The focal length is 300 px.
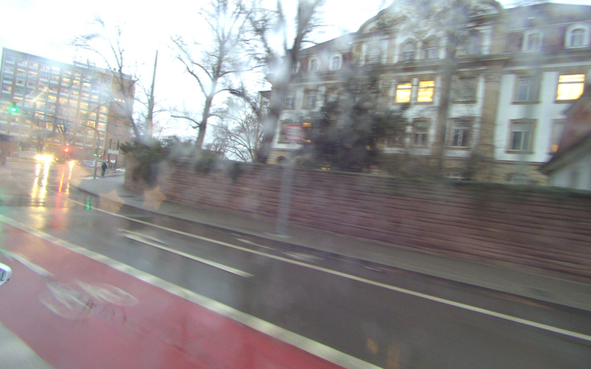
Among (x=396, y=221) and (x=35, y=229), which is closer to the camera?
(x=35, y=229)

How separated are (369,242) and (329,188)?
8.18 feet

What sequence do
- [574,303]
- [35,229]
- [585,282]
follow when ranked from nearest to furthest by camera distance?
[574,303] < [35,229] < [585,282]

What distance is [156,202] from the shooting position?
1595 cm

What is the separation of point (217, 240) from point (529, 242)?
1188cm

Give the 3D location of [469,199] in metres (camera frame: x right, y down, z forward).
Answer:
(5.39, 0.21, 9.47)

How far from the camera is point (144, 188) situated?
1899 cm

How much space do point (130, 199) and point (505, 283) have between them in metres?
16.7

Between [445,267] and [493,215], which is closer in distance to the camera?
[445,267]

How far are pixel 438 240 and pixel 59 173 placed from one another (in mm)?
82538

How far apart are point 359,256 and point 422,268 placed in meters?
1.62

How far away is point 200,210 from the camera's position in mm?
14611

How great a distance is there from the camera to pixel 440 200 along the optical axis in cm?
986

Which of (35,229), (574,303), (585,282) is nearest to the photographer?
(574,303)

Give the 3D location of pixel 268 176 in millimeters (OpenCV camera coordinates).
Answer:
(-1215, -659, 13202)

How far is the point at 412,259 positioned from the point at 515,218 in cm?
331

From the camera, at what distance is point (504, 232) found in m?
8.97

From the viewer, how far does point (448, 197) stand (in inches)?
384

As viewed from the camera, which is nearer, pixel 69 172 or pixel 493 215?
pixel 493 215

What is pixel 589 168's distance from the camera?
11919mm

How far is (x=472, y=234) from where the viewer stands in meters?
9.40

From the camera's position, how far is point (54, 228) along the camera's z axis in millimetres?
7076

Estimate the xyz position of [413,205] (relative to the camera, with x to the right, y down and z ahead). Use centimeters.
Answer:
(394, 43, 1027)
